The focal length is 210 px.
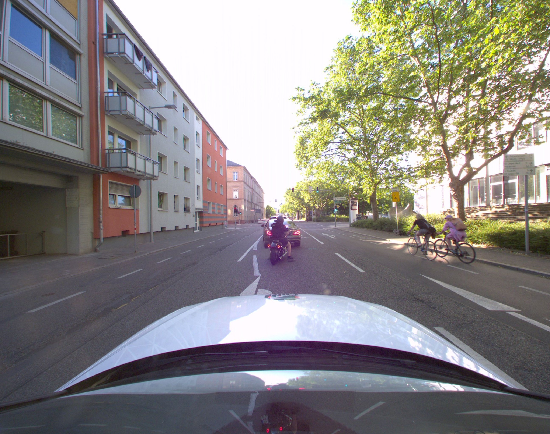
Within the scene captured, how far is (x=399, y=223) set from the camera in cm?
1540

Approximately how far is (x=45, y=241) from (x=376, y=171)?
24346 mm

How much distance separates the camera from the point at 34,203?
9087mm

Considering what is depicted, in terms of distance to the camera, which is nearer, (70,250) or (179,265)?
(179,265)

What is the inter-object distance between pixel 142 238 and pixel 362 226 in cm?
2039

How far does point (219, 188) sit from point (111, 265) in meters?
21.4

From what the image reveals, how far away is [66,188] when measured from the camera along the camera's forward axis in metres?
8.86

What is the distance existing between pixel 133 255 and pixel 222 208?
2111cm

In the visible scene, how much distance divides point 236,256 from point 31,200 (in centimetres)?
954

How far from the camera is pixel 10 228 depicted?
9.07m

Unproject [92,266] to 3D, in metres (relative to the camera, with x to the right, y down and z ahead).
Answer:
(-6.49, 1.76, 7.17)

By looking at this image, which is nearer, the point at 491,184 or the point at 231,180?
the point at 491,184

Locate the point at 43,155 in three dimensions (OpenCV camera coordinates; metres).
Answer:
(-7.69, -1.95, 6.73)

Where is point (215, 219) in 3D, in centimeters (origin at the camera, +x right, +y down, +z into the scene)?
(-806, 52, 2619)

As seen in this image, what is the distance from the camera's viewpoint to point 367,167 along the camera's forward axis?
663 inches

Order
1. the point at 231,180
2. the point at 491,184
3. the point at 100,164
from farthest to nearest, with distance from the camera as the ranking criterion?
the point at 231,180 > the point at 491,184 > the point at 100,164

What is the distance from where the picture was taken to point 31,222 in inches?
357

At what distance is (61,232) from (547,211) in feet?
86.4

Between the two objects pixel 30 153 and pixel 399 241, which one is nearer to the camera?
pixel 30 153

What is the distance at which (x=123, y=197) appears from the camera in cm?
1198

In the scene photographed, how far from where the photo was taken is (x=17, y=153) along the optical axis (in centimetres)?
624

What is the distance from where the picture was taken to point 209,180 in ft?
81.7

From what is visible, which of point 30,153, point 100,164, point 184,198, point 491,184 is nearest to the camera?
point 30,153
